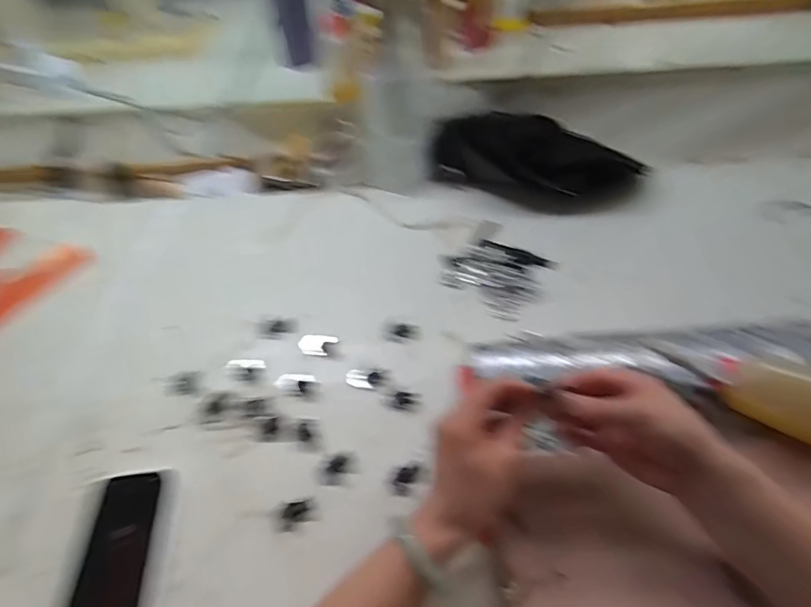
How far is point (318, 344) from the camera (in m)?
0.525
